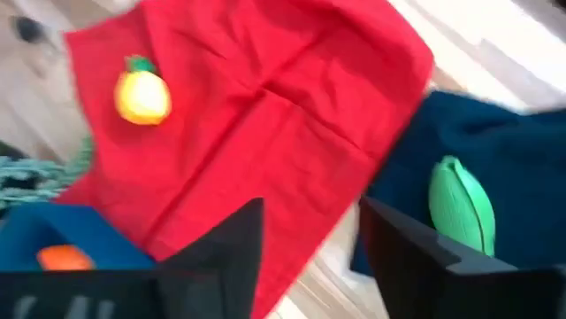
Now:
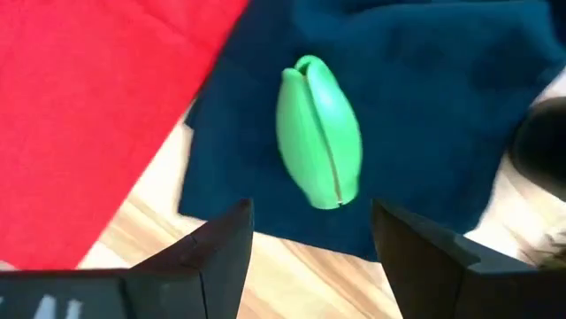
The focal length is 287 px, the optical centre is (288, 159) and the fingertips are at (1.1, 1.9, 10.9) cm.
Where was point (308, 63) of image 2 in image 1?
[453, 162]
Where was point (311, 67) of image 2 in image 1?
[456, 164]
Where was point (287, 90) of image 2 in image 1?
[439, 178]
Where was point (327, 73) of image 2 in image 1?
[466, 167]
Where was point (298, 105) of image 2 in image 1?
[450, 187]
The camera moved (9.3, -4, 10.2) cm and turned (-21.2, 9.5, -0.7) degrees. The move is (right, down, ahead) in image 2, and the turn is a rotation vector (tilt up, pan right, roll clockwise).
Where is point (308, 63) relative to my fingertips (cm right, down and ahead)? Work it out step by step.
In image 1: (453, 162)
Lens distortion: small
With the camera's turn undone = (453, 162) rotated by (21.2, -9.5, 0.7) degrees = (403, 57)
Shift in x = 403 - 308 = 95 px
Pixels from centre = 403 - 288 = 115 px
Depth = (focal length × move right - pixels from centre × move ahead) / shift = (287 × 9.3 - 115 × 10.2) / 95 = (2669.1 - 1173) / 95 = 1496.1 / 95 = 15.7 cm
Right of the camera = (x - centre x) × depth / focal length = (308 - 288) × 15.7 / 287 = 1.1 cm
Down from the camera = (y - centre y) × depth / focal length = (63 - 159) × 15.7 / 287 = -5.3 cm
From the fingertips = (right, down, depth) - fingertips = (1.1, -5.3, 15.7) - (1.1, 1.9, 10.9) = (0.0, -7.2, 4.8) cm
Would closing now pinch that exact spot? no
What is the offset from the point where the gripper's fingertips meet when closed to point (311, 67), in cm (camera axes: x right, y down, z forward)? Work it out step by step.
In image 1: (456, 164)
Lens distortion: small
With the camera's turn undone = (456, 164) rotated by (21.2, -9.5, 0.7) degrees = (405, 59)
Shift in x = 405 - 311 = 94 px
Pixels from centre = 405 - 288 = 117 px
Depth = (focal length × move right - pixels from centre × move ahead) / shift = (287 × 9.3 - 117 × 10.2) / 94 = (2669.1 - 1193.4) / 94 = 1475.7 / 94 = 15.7 cm
Right of the camera = (x - centre x) × depth / focal length = (311 - 288) × 15.7 / 287 = 1.3 cm
Down from the camera = (y - centre y) × depth / focal length = (67 - 159) × 15.7 / 287 = -5.0 cm
From the fingertips = (right, down, depth) - fingertips = (1.3, -5.0, 15.7) - (1.1, 1.9, 10.9) = (0.2, -6.9, 4.8) cm
Would closing now pinch that exact spot? no
